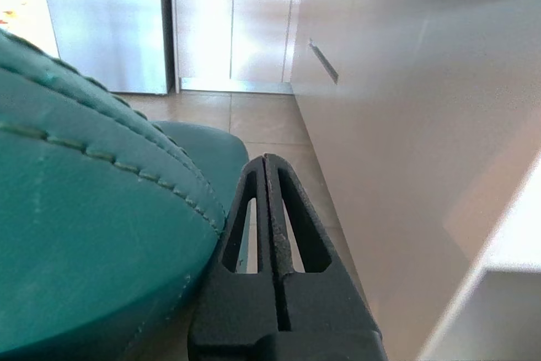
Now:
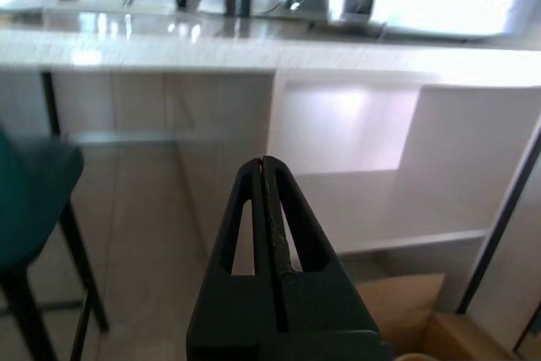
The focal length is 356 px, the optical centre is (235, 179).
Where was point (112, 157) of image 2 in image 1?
[226, 107]
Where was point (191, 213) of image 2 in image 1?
[312, 178]
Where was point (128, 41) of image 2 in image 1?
out of view
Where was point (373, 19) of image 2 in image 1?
out of view
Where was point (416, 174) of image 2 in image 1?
out of view
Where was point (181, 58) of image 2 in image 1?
out of view
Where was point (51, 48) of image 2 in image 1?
out of view
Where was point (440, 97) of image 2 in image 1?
out of view
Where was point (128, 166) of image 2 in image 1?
[243, 119]
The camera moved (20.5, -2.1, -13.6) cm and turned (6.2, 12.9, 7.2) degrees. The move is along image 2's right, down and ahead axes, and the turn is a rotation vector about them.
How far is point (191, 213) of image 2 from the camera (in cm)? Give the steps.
In image 1: (312, 178)
Lens distortion: small
Corrected for the turn = (312, 178) rotated by (-6.2, -12.9, -7.2) degrees = (233, 212)
Parallax in x = 233 - 191 = 42 px
Pixels from centre = 233 - 235 = -2 px
Depth = (focal length · move right - pixels from centre · move ahead) / parallax = (356 · 20.5 - (-2) · (-13.6)) / 42 = (7298 - 27.2) / 42 = 7270.8 / 42 = 173.1 cm
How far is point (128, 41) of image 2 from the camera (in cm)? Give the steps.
In image 1: out of view, so can't triangulate
Depth by eye ≈ 45.4 cm
